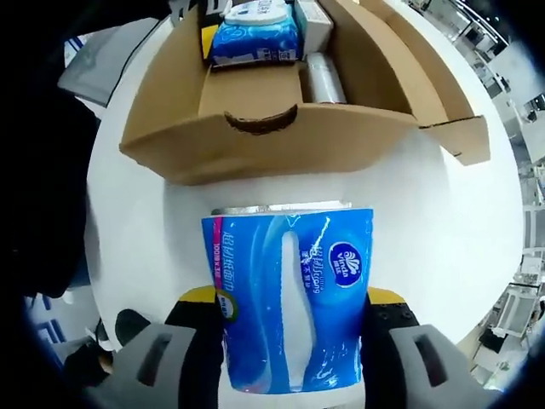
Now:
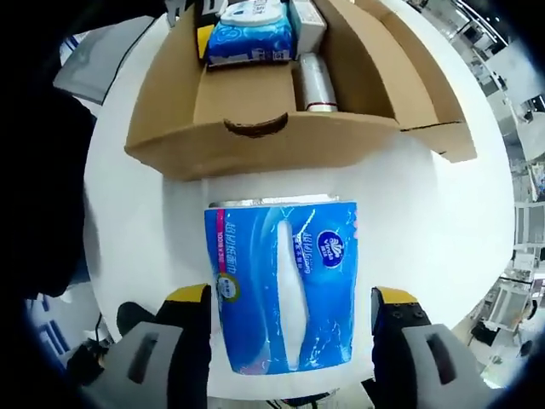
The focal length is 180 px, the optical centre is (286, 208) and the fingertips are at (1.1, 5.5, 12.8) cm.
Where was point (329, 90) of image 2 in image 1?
[338, 89]
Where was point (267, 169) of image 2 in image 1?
[274, 172]
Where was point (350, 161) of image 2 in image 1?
[361, 164]
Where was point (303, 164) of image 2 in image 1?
[312, 167]
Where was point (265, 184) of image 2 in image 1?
[271, 189]
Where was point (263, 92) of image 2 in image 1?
[270, 92]
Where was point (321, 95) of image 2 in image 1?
[330, 95]
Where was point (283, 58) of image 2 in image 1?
[290, 58]
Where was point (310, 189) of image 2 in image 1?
[320, 195]
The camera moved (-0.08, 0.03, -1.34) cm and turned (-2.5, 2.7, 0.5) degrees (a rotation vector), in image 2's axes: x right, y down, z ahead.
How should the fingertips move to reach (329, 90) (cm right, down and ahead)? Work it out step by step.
Same point in image 1: (338, 89)
Lens distortion: too large to triangulate
Estimated depth ≈ 13.5 cm
Right of the camera ≈ 3.9 cm
Down from the camera ≈ -10.8 cm
From the fingertips = (right, down, depth) − fingertips = (3.9, -10.8, 13.5) − (1.1, 5.5, 12.8) = (2.8, -16.3, 0.7) cm
Would closing now pinch that exact spot? no
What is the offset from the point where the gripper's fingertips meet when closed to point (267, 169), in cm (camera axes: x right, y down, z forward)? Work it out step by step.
Same point in image 1: (274, 172)
Lens distortion: small
With the camera's turn undone = (274, 172) rotated by (2.5, -2.7, -0.5) degrees = (265, 164)
Parallax in y = 164 − 169 = -5 px, too small to triangulate
Estimated depth ≈ 14.4 cm
Right of the camera ≈ -1.5 cm
Down from the camera ≈ -3.3 cm
From the fingertips = (right, down, depth) − fingertips = (-1.5, -3.3, 14.4) − (1.1, 5.5, 12.8) = (-2.6, -8.8, 1.6) cm
Would closing now pinch that exact spot? no
